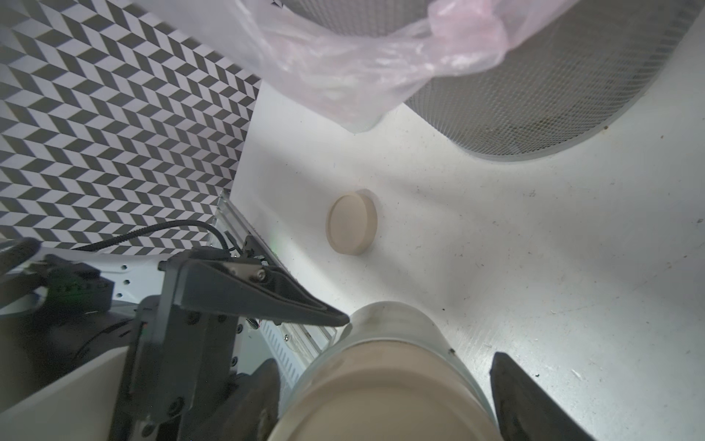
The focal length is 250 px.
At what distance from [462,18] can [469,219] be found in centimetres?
20.3

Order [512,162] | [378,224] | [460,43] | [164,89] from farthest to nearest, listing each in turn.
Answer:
[164,89], [378,224], [512,162], [460,43]

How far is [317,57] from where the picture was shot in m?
0.08

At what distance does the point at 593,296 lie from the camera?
0.612ft

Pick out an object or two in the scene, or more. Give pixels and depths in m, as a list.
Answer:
- loose lid (353, 223): 0.326 m

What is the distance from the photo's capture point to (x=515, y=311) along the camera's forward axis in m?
0.22

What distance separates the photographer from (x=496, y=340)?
0.22 metres

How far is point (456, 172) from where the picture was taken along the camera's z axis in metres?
0.26

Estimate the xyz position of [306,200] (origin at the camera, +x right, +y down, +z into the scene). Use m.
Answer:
(-0.103, -0.044, 0.408)

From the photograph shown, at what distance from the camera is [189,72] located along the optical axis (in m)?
0.50

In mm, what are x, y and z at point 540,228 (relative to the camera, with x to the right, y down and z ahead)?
(147, -1, 211)

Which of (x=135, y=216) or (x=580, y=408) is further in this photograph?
(x=135, y=216)

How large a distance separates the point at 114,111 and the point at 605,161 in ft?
2.38

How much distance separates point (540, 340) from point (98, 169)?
0.74 metres

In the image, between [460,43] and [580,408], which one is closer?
[460,43]

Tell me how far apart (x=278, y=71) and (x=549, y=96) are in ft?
0.45

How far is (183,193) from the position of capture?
0.59 metres

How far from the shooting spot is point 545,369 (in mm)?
200
